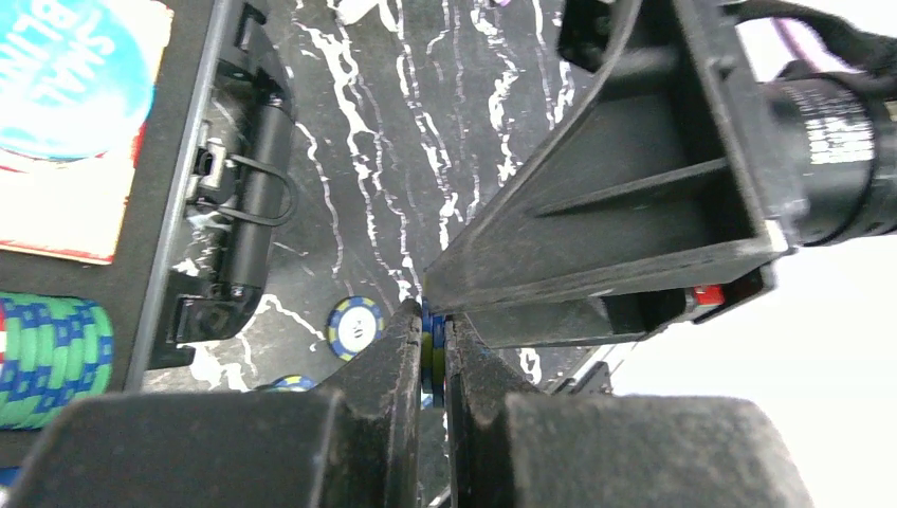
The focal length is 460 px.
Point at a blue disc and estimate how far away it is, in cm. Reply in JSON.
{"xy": [76, 76], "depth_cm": 12.4}
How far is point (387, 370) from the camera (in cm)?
8.8
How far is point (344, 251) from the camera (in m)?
0.28
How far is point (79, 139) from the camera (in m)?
0.13
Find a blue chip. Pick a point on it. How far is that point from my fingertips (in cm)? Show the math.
Where the fingertips would meet: at (432, 312), depth ≈ 14.9 cm
Blue chip: at (357, 323), depth ≈ 28.3 cm
Forward = object depth − fingertip depth = 28.3 − 14.9 = 13.4 cm
Right of the fingertips ≈ -4.9 cm
Down from the fingertips ≈ 2.2 cm
Straight-line distance = √(forward² + right² + down²) = √(13.4² + (-4.9)² + 2.2²) = 14.4 cm
